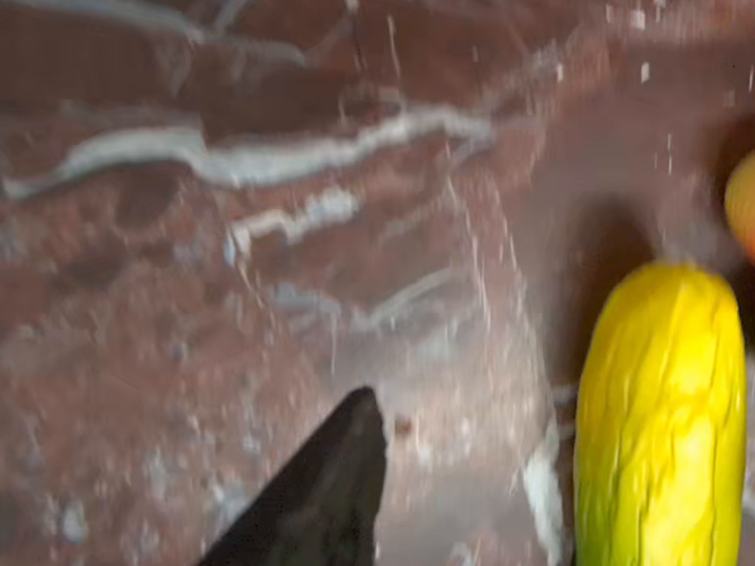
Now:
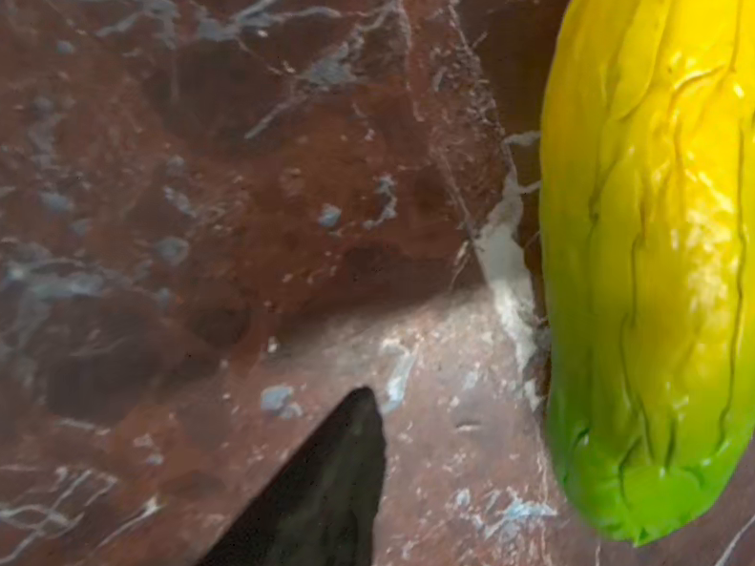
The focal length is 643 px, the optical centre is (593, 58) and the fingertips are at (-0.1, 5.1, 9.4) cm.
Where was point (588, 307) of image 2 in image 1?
[608, 550]
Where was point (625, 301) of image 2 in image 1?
[634, 550]
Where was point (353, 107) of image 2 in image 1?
[447, 373]
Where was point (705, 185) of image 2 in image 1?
[690, 478]
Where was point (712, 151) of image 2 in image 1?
[695, 452]
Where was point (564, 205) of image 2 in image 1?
[594, 473]
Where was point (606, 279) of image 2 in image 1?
[621, 533]
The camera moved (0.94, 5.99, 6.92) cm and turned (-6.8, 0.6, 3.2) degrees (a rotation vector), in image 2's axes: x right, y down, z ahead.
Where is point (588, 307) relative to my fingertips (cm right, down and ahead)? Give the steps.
In image 1: (608, 550)
Lens distortion: small, but non-square pixels can throw off triangulation
Depth ≈ 11.9 cm
Right of the camera ≈ -0.1 cm
Down from the camera ≈ 4.3 cm
From the fingertips = (right, down, depth) − fingertips = (-0.1, 4.3, 11.9) − (-0.1, 5.1, 9.4) = (0.0, -0.8, 2.5) cm
If I closed now, would that point be between the fingertips? no
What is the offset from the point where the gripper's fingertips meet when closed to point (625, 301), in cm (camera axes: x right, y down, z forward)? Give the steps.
In image 1: (634, 550)
Lens distortion: small, but non-square pixels can throw off triangulation
Depth ≈ 11.6 cm
Right of the camera ≈ 0.6 cm
Down from the camera ≈ 4.1 cm
From the fingertips = (right, down, depth) − fingertips = (0.6, 4.1, 11.6) − (-0.1, 5.1, 9.4) = (0.7, -1.0, 2.2) cm
If I closed now, would that point be between the fingertips? no
